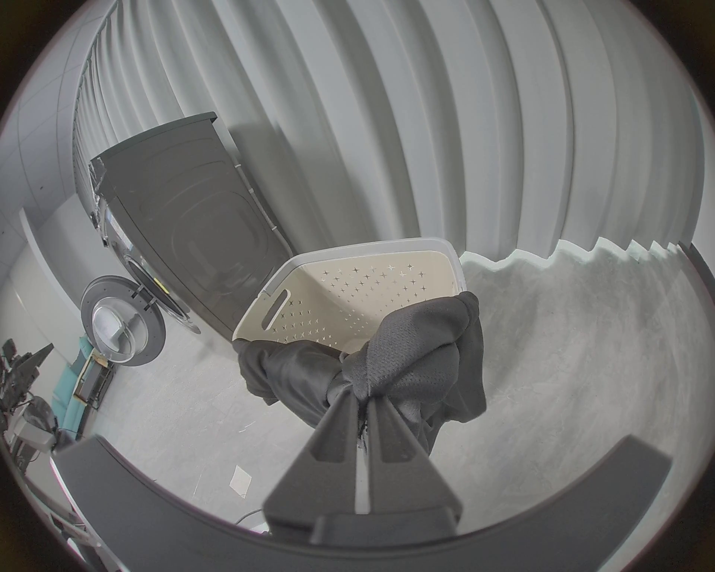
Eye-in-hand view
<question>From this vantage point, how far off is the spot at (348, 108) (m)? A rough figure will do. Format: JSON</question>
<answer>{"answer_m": 0.46}</answer>
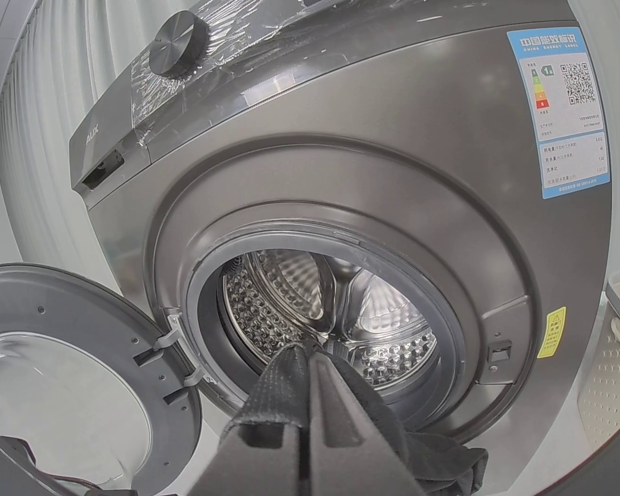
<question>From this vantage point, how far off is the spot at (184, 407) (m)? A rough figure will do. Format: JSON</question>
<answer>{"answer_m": 0.31}</answer>
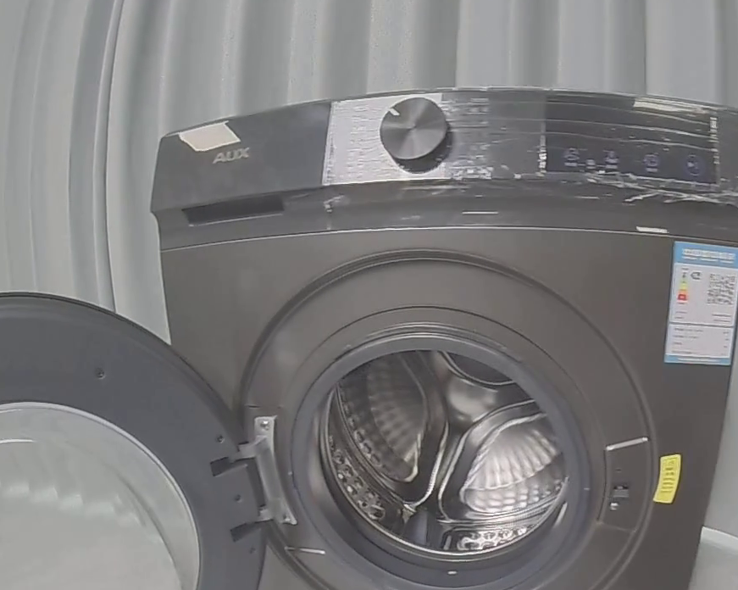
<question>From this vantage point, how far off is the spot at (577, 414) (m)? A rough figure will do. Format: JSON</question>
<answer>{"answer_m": 0.37}</answer>
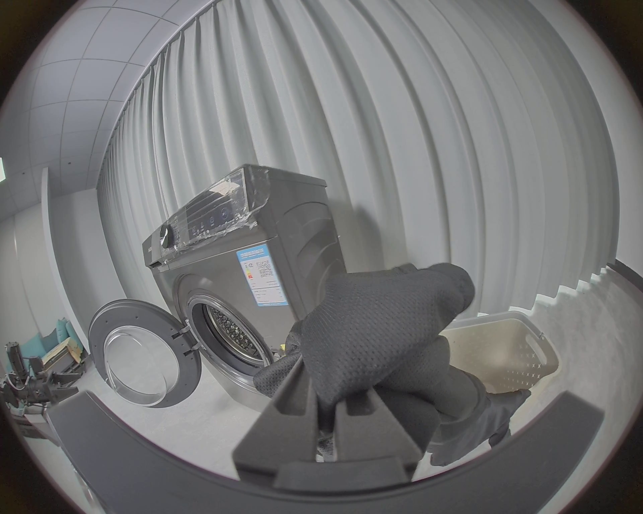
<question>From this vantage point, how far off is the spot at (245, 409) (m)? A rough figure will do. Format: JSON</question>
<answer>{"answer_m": 0.63}</answer>
